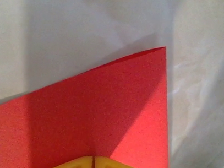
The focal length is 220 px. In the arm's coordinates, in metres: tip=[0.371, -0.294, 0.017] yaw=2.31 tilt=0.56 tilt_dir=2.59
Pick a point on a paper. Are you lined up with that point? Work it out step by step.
Paper: pixel (100, 102)
Spot straight below the gripper: (92, 166)
Gap right in the picture ≈ 0.002 m
Gap up in the picture ≈ 0.029 m
Picture right, in the arm's axes = (cos(yaw), sin(yaw)) = (cos(2.31), sin(2.31)) = (-0.674, 0.739)
Picture up, in the arm's axes = (-sin(yaw), cos(yaw)) = (-0.739, -0.674)
Move = gap right × picture right + gap up × picture up = 0.002 × (-0.674, 0.739) + 0.029 × (-0.739, -0.674) = (-0.023, -0.018) m
New position = tip + move = (0.371, -0.294) + (-0.023, -0.018) = (0.348, -0.312) m
Length of the move = √((-0.023)² + (-0.018)²) = 0.029 m
Lined up (within 0.02 m)? 0.029 ≥ 0.02, so no
